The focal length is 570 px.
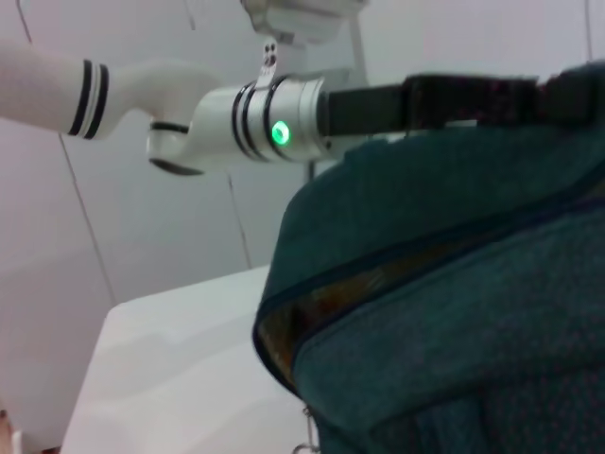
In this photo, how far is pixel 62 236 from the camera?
1479mm

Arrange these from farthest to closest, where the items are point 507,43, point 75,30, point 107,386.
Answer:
point 75,30 > point 507,43 > point 107,386

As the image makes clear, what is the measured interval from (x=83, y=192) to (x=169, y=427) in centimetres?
109.7

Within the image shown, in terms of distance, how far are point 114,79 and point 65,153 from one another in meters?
1.06

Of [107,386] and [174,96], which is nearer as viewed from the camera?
[174,96]

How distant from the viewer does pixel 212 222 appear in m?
1.49

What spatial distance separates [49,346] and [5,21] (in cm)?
84.6

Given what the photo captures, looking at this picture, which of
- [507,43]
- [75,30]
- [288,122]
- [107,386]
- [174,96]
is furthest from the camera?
[75,30]

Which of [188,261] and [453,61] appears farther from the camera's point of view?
[188,261]

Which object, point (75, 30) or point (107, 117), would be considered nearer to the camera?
point (107, 117)

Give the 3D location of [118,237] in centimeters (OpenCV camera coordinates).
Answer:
(-49.3, 2.2, 149.2)

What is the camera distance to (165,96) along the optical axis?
0.45 meters

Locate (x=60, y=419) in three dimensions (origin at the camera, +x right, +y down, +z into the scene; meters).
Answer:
(-0.714, 0.549, 1.666)

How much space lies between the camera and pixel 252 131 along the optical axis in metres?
0.39

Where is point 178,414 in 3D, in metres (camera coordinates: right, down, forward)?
(-0.108, 0.153, 0.476)

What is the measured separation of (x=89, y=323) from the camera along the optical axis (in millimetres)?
1572

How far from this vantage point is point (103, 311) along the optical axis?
5.149 feet

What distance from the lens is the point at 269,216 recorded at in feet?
4.83

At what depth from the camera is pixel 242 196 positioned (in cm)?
145.1

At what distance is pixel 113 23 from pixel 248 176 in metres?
0.45

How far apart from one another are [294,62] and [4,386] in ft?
5.20

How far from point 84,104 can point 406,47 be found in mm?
770

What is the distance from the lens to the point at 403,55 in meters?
1.08
